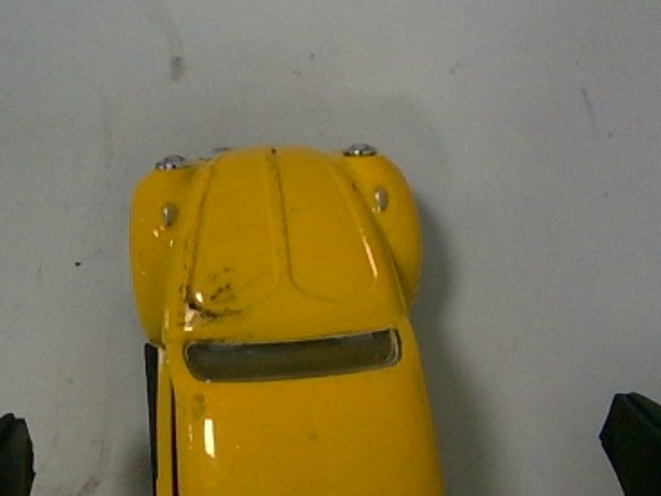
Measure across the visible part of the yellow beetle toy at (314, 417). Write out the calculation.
Real size: about 4.0 cm
Edges: (150, 429), (430, 410)
Size in pixels = sqrt((430 - 150)^2 + (429 - 410)^2) = 281 px
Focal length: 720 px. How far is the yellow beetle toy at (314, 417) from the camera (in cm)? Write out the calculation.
Depth = focal length * real size / size in pixels = 720 * 4.0 / 281 = 10.2 cm
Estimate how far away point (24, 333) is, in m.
0.14
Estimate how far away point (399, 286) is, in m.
0.11
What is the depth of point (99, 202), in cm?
14.4
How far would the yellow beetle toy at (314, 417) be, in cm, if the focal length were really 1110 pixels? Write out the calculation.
Depth = focal length * real size / size in pixels = 1110 * 4.0 / 281 = 15.8 cm
